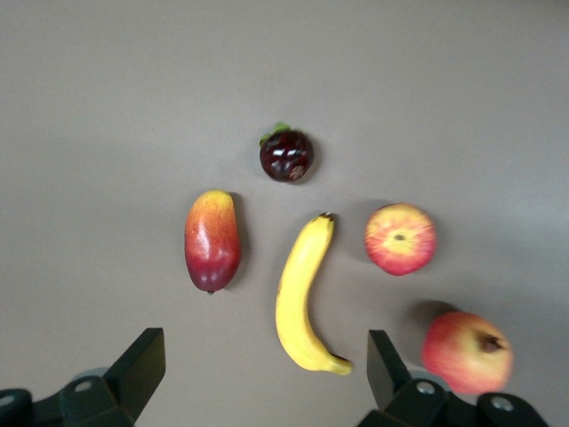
How far ahead, along the approach direction, is the apple at (x=465, y=350) from the gripper fingers in centimetres? No need to be exact.
Answer: Around 15 centimetres.
How much space is there between your fingertips and the dark purple fruit in centimetres? No need to be exact.
Answer: Around 24 centimetres.
tcp to the banana along the approach axis, how far
Report lengths in centimetres. No need to be exact.
Answer: Around 22 centimetres.
